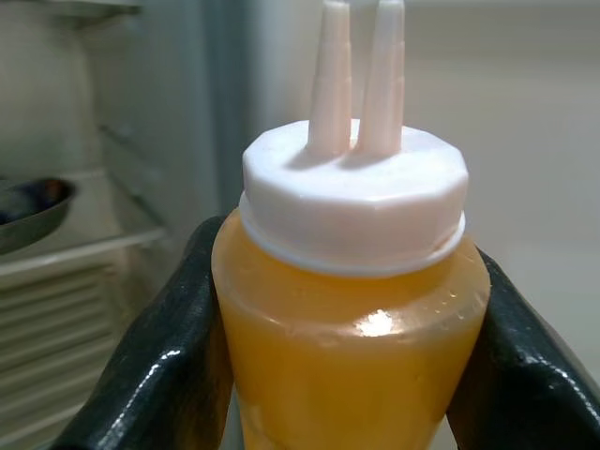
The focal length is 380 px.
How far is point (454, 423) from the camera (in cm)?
6.8
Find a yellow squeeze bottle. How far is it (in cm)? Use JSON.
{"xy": [352, 281], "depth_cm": 5.6}
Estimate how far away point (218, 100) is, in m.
0.195
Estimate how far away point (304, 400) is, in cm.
6.0
